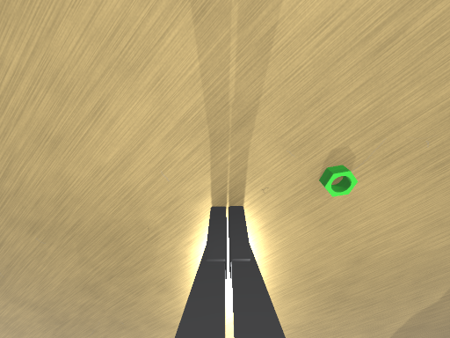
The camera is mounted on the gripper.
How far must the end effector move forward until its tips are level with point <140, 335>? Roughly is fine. 1 centimetre
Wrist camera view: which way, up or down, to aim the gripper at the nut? up
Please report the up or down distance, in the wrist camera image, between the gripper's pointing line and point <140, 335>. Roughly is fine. 15 centimetres down
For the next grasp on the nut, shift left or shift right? right
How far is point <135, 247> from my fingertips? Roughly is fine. 7 centimetres
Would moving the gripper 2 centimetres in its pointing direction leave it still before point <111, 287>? no
